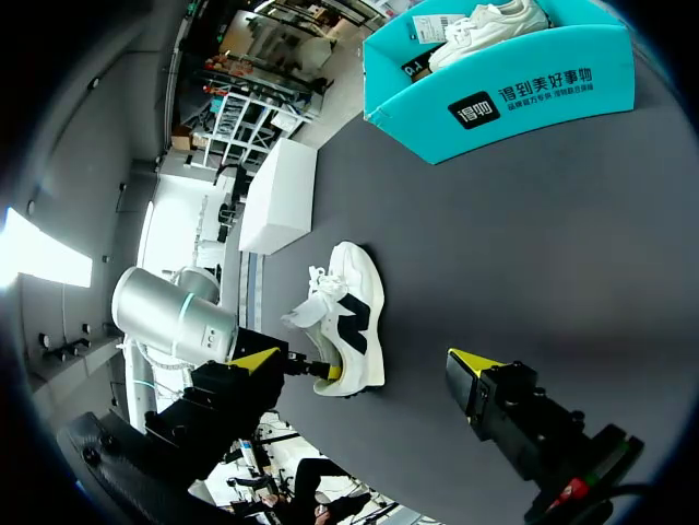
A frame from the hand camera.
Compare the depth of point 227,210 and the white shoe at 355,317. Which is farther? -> point 227,210
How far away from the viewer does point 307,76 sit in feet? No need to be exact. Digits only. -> 9
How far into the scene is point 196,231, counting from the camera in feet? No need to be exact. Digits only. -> 11
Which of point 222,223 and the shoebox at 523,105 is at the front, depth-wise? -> shoebox at 523,105
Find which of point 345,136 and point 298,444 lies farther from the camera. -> point 298,444
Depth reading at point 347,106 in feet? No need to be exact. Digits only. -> 7
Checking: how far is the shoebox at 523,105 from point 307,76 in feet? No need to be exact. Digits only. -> 14
